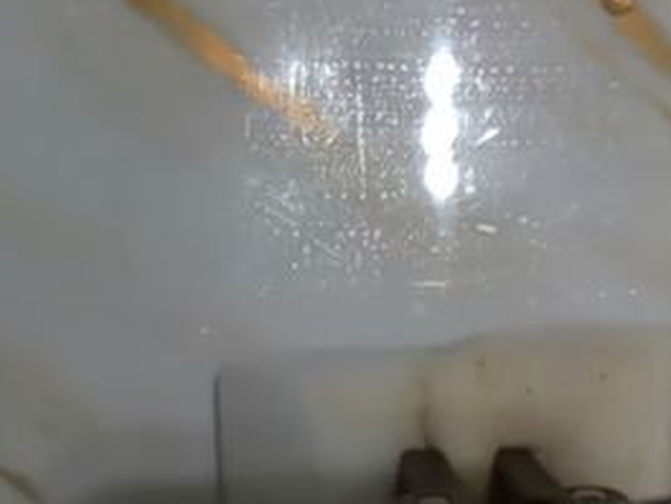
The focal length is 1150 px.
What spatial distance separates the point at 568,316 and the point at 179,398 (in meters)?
0.079

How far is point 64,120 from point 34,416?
59 millimetres

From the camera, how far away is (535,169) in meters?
0.234

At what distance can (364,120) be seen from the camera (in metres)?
0.233

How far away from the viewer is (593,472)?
21.0cm

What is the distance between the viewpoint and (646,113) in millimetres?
236

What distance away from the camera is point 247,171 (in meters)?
0.231

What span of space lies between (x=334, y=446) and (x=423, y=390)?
0.020 metres

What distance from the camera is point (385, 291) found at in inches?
9.11

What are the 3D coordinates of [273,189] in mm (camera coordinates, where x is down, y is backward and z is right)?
(-13, -231, -13)

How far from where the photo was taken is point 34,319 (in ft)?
0.747

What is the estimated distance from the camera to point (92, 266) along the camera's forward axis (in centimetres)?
22.9

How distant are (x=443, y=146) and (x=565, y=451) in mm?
65

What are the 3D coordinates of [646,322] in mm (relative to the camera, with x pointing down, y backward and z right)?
(14, -234, 62)

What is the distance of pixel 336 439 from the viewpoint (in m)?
0.218

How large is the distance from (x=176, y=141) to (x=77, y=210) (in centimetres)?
2.4

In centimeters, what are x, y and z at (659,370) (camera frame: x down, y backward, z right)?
(2.3, -23.1, 6.4)

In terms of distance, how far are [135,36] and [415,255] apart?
72mm
